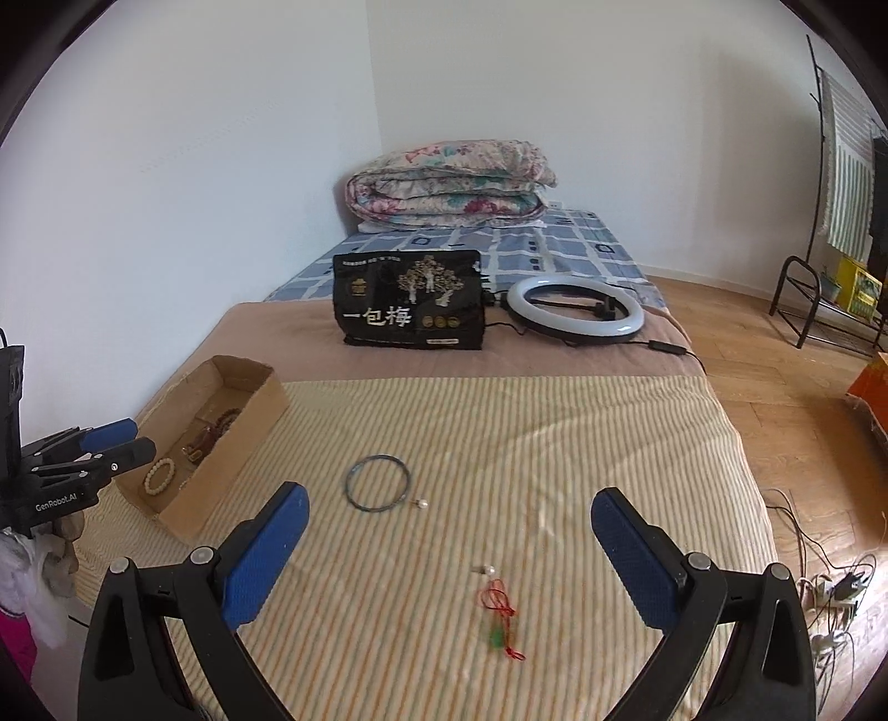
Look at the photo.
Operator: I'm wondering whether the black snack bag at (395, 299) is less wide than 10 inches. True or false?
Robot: True.
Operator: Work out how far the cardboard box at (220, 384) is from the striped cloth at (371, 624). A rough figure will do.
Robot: The distance of the cardboard box at (220, 384) from the striped cloth at (371, 624) is about 0.45 meters.
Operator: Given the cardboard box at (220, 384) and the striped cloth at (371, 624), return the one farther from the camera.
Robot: Ranking the cardboard box at (220, 384) and the striped cloth at (371, 624) by depth, the farther comes out as the cardboard box.
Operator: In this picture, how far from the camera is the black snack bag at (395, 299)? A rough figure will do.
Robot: The black snack bag at (395, 299) lies at roughly 0.50 meters from the camera.
